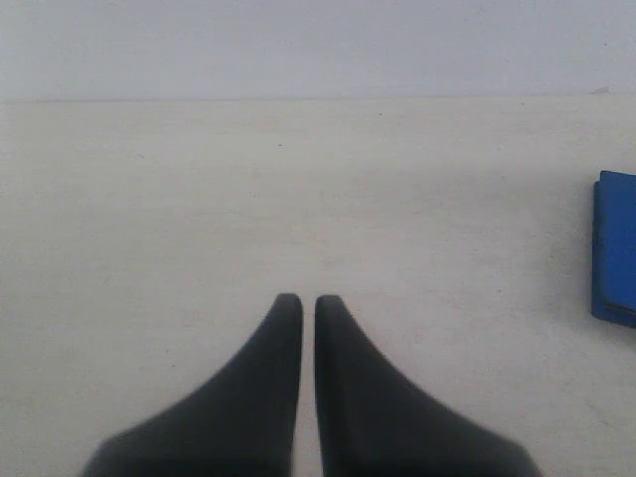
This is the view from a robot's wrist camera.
Q1. does the point at (370, 317) exceed 20 cm in distance from the camera
a. Yes b. No
A1. a. Yes

Q2. Which one is closer up, the point at (214, 285) or the point at (82, 402)?
a. the point at (82, 402) b. the point at (214, 285)
A2. a. the point at (82, 402)

Q3. What is the distance between the camera and the point at (314, 202)?
a. 47 cm b. 75 cm c. 30 cm d. 19 cm
A3. a. 47 cm

Q4. At what distance from the camera does the point at (206, 254) appear?
a. 27 cm b. 63 cm c. 41 cm
A4. c. 41 cm

Q5. From where this photo was taken, how far away is the point at (342, 403)?
a. 7 cm b. 3 cm c. 2 cm
A5. a. 7 cm

Q6. Please report the distance between the lens and the point at (385, 353).
a. 54 cm b. 33 cm c. 88 cm
A6. b. 33 cm

